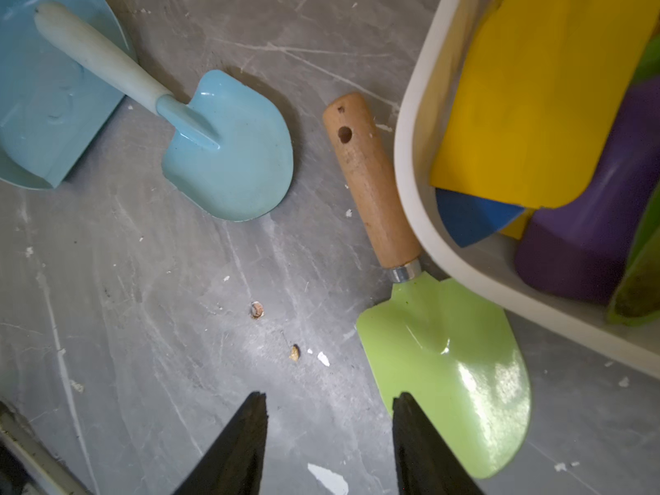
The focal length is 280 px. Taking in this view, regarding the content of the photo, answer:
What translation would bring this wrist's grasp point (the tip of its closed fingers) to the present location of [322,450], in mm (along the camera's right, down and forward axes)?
(-3, 65, 75)

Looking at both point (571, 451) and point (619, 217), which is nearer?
point (619, 217)

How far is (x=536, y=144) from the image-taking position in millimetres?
102

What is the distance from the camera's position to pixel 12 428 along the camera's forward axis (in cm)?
22.9

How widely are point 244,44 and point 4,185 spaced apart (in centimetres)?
23.9

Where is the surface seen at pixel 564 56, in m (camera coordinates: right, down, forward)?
(0.079, -0.060, 0.096)

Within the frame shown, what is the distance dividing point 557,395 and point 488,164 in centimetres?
11.8

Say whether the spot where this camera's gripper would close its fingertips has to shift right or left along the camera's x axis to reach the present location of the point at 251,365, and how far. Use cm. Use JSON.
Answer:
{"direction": "left", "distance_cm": 5.0}

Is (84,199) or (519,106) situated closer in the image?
(519,106)

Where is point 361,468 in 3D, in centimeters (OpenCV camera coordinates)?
(1.9, 12.2, 16.4)

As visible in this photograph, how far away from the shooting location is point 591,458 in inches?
5.49

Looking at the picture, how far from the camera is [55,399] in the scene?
0.719ft

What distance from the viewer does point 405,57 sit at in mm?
159

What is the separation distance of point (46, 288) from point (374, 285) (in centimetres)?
26.3

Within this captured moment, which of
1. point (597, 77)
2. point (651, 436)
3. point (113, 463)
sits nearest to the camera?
point (597, 77)

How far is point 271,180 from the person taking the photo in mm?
172

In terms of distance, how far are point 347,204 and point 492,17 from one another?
9.7cm

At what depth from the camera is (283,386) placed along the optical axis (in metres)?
0.175

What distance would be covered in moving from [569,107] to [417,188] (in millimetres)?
57

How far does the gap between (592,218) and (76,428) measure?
1.154 feet

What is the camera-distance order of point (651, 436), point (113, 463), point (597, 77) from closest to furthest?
point (597, 77)
point (651, 436)
point (113, 463)

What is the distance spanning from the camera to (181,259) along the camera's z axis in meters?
0.192

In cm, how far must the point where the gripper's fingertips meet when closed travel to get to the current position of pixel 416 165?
8.4

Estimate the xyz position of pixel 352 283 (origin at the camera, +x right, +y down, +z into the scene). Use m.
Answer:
(0.013, 0.020, 0.166)

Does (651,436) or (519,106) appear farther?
(651,436)

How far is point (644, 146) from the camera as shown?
10.0 cm

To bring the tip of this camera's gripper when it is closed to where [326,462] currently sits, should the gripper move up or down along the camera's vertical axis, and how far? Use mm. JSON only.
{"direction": "down", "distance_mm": 71}
